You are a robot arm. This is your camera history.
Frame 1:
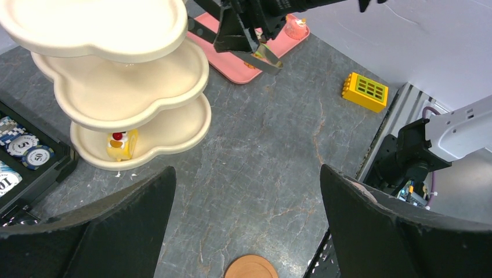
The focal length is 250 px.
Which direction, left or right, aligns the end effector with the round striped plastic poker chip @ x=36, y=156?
left
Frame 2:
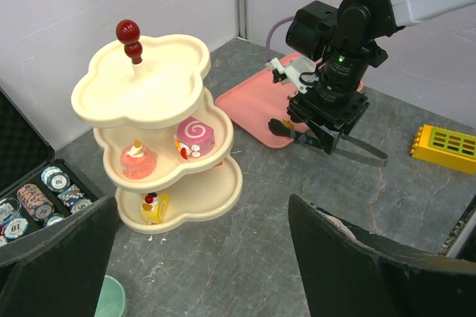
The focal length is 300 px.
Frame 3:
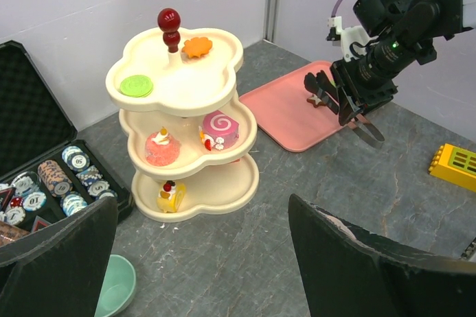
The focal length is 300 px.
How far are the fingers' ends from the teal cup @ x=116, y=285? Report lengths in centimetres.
approx. 38cm
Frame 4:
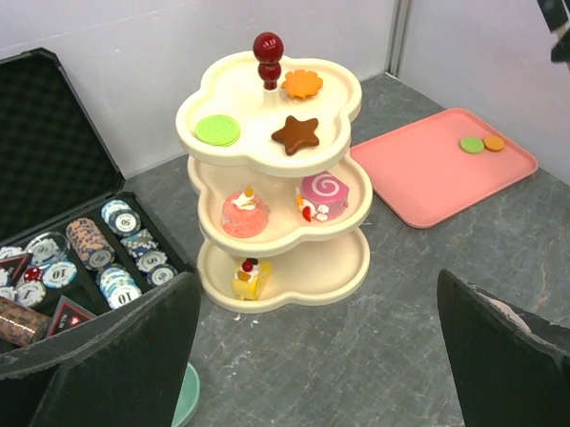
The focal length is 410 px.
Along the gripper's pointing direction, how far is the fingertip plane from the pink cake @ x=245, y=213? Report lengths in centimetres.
approx. 23cm
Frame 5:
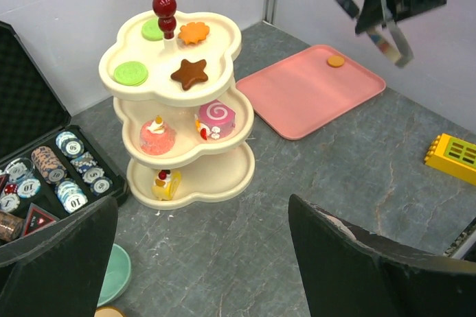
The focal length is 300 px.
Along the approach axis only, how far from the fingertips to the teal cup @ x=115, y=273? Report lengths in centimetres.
approx. 9cm
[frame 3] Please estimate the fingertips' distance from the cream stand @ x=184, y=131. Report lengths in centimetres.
approx. 35cm
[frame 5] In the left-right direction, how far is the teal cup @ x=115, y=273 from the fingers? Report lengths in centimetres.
left by 14cm
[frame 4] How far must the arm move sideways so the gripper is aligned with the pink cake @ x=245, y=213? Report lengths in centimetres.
left by 8cm
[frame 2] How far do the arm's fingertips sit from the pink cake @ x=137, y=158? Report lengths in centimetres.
approx. 31cm
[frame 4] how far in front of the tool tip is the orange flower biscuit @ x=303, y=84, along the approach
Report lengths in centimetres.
approx. 33cm
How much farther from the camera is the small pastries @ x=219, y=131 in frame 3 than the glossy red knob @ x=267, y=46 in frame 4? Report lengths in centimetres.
8cm
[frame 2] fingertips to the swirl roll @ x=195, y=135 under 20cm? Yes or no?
no
